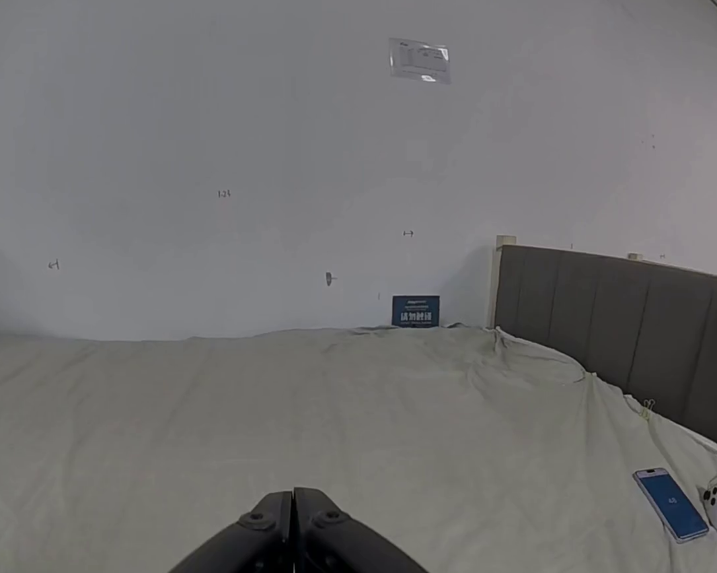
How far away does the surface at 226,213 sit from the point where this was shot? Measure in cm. 114.8 cm
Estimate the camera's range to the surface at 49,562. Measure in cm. 22.3 cm
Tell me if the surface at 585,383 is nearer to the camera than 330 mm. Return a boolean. False
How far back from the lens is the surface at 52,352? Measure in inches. 33.6 in
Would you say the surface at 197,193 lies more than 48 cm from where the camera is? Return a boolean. True
